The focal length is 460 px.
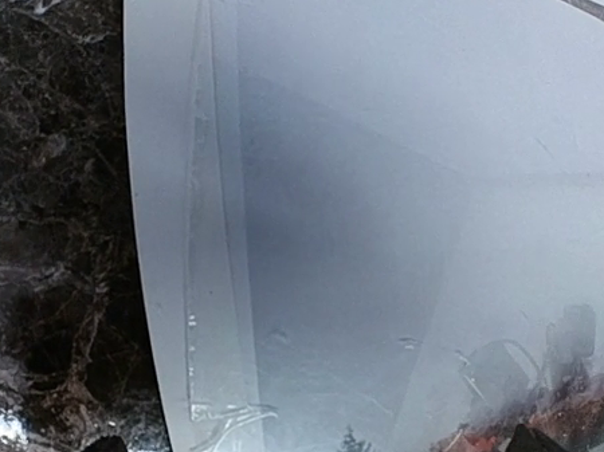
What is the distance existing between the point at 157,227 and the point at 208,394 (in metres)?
0.051

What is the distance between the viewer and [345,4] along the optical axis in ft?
0.477

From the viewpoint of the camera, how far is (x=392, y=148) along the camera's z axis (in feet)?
0.503

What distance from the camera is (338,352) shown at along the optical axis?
0.146 m

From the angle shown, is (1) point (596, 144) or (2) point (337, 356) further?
(1) point (596, 144)

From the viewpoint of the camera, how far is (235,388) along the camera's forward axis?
0.429 ft

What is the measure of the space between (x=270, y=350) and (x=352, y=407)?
0.038 m

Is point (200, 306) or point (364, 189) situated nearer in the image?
point (200, 306)

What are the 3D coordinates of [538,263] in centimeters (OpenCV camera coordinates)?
(10.6, 1.7, 18.7)

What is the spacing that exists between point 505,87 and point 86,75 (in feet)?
0.525

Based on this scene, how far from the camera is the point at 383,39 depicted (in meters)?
0.152

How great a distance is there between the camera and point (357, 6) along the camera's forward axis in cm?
14.7

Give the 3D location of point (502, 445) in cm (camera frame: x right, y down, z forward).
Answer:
(9.3, 10.2, 18.3)

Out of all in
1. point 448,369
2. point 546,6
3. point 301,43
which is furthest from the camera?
point 546,6

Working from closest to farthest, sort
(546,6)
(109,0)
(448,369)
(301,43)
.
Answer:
1. (109,0)
2. (301,43)
3. (448,369)
4. (546,6)

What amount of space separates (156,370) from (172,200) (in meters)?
0.048

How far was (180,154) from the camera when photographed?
0.125m

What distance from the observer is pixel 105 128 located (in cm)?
11.8

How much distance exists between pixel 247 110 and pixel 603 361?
0.236 metres

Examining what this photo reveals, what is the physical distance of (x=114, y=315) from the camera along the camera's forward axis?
120mm

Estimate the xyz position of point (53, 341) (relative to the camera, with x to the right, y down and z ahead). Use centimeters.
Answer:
(-6.9, 3.2, 11.2)

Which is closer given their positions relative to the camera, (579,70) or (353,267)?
(353,267)

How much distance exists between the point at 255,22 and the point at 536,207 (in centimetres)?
14.0
